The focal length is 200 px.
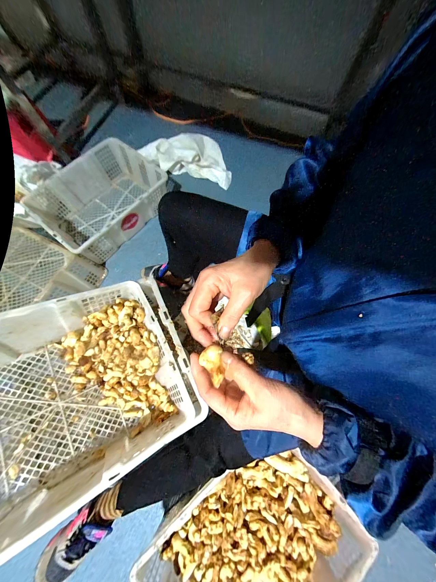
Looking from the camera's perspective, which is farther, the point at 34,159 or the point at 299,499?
the point at 34,159

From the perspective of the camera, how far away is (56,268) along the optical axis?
67.9cm

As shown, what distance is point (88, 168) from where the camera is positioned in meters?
0.878

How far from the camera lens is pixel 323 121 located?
642 millimetres

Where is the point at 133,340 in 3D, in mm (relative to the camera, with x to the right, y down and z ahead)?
(-192, 112, 464)

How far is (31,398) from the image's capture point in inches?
17.94

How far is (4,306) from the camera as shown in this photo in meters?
0.634

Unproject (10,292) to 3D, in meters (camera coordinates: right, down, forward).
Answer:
(-0.662, 0.005, 0.649)

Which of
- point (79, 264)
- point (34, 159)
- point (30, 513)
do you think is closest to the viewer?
point (30, 513)

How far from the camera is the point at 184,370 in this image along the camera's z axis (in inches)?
17.63

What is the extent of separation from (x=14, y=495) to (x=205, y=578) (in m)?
0.491

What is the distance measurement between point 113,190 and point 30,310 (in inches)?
31.23

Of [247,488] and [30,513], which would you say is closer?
[30,513]

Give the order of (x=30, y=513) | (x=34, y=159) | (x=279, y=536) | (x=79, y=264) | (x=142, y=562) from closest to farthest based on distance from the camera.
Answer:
(x=30, y=513) < (x=142, y=562) < (x=279, y=536) < (x=79, y=264) < (x=34, y=159)

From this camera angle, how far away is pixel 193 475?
434 mm

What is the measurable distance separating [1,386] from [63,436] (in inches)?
6.87

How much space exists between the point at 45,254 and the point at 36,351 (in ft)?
1.190

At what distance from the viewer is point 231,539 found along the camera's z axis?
1.743 ft

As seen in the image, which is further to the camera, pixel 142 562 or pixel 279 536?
pixel 279 536

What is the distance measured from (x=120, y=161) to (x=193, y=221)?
2.491 feet

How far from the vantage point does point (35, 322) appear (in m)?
0.426

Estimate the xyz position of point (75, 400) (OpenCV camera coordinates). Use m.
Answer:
(-0.336, 0.258, 0.479)

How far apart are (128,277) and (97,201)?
0.411 metres
